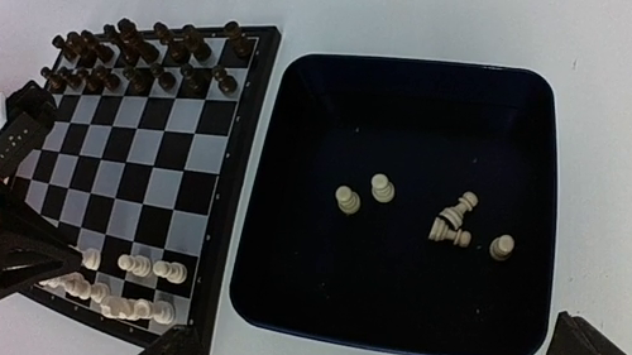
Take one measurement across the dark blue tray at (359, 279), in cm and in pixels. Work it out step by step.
Actual size ≈ 19.3 cm
Edge pixels: (384, 349), (413, 61)
Apparent size = sqrt((413 - 384)^2 + (349 - 61)^2) = 289 px
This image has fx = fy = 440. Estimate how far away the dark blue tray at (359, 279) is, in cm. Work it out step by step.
Depth = focal length * actual size / apparent size = 440 * 19.3 / 289 = 29.4 cm
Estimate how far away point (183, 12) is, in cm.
41.8
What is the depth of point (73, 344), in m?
0.278
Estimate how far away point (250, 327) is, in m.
0.276
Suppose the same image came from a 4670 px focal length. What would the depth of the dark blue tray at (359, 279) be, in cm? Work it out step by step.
Depth = focal length * actual size / apparent size = 4670 * 19.3 / 289 = 311.9 cm
